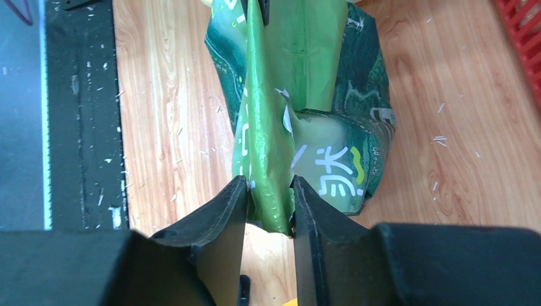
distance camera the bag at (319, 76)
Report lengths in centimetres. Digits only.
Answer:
16.7
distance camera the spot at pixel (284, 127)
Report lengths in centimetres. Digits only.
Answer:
13.3
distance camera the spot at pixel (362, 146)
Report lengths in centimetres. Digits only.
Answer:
16.4
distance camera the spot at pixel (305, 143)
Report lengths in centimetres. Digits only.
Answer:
15.5
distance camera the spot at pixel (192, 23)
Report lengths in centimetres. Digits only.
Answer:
36.8
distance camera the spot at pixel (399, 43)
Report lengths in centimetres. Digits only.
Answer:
30.2
